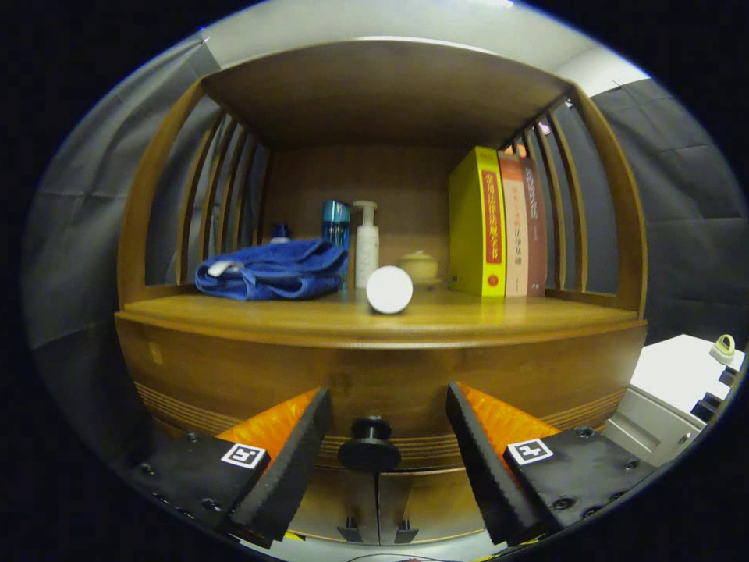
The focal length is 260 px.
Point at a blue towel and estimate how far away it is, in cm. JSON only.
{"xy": [290, 270], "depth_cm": 26.3}
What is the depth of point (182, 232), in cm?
25.5
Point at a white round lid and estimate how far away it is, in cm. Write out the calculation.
Position in the image: (391, 286)
Edges: (366, 289), (412, 289)
Apparent size = 412 - 366 = 46 px
Physical size ≈ 3.6 cm
Depth = focal length · physical size / apparent size = 260 · 3.6 / 46 = 20.3 cm
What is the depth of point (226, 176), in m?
0.326
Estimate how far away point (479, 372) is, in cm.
16.0
